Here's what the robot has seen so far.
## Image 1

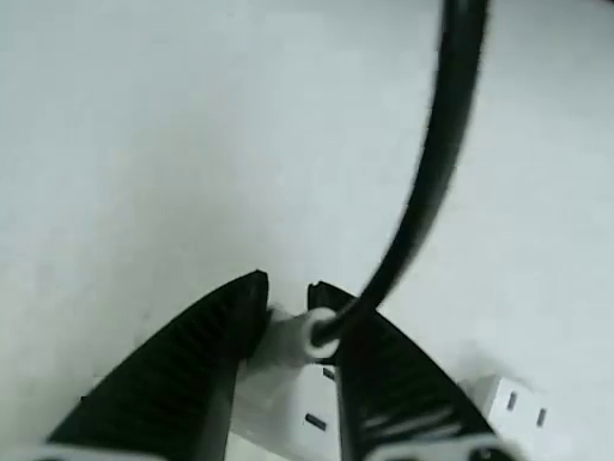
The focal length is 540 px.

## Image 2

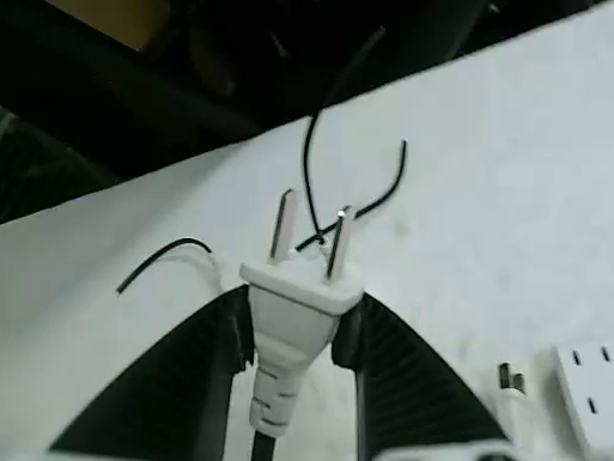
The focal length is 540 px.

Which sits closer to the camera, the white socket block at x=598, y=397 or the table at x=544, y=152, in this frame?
white socket block
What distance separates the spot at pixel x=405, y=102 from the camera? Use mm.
431
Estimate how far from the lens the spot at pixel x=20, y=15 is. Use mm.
502
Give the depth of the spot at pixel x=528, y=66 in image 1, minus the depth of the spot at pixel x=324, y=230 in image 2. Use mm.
-75
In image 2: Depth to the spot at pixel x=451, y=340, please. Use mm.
296
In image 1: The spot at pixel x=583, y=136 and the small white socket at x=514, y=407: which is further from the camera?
spot at pixel x=583, y=136
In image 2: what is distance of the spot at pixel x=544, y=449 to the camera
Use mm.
247
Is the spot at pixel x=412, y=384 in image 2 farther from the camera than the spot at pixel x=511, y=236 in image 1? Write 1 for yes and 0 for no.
0
